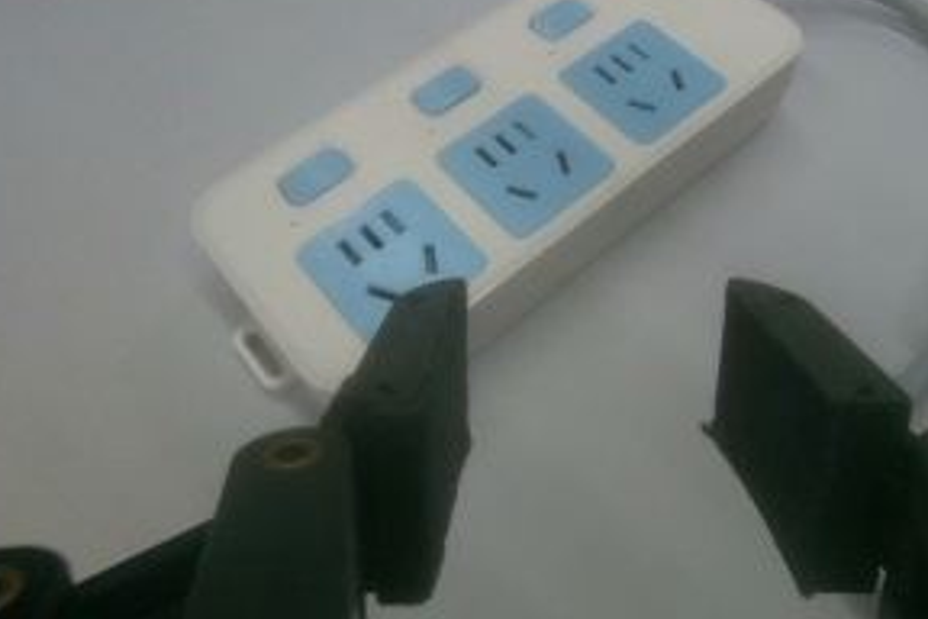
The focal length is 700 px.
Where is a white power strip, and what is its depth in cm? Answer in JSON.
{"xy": [475, 175], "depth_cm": 17.7}
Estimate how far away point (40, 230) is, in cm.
20.5
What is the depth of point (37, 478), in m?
0.17
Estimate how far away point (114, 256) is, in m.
0.20
